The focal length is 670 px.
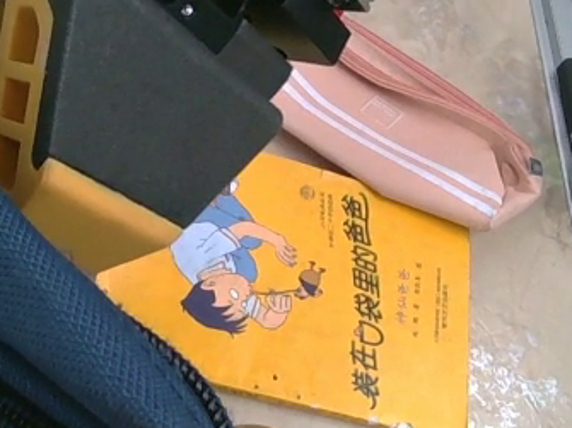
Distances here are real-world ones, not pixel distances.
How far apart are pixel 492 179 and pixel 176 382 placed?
15.53 inches

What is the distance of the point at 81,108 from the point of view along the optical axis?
0.110 meters

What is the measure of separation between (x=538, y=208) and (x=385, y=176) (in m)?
0.124

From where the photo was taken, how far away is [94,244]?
126mm

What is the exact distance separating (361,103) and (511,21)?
0.188m

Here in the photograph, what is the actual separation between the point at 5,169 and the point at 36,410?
0.154 feet

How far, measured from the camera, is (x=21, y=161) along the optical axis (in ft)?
0.378

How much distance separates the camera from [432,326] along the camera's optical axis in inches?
15.28

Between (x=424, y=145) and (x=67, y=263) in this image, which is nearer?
(x=67, y=263)

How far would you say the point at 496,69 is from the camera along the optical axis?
0.530 meters

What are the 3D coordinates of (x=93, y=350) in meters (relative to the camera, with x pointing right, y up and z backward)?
(-0.023, -0.016, -0.076)

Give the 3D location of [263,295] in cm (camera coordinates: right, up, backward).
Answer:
(-1.3, -4.5, -36.9)

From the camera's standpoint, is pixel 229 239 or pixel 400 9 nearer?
pixel 229 239

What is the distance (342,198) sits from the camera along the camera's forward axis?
41.2cm

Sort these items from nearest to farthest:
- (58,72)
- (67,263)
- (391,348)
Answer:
1. (67,263)
2. (58,72)
3. (391,348)

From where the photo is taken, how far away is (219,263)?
36.9 centimetres

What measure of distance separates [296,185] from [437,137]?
11.6cm

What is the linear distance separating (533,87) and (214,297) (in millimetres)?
318

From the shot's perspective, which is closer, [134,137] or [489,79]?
[134,137]

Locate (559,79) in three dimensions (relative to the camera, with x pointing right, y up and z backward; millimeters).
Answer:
(210, 105, -539)

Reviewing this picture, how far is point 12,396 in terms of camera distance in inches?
3.98

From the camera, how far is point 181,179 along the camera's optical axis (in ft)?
0.429

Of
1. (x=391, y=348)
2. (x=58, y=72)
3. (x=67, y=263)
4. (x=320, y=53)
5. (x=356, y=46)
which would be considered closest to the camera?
(x=67, y=263)
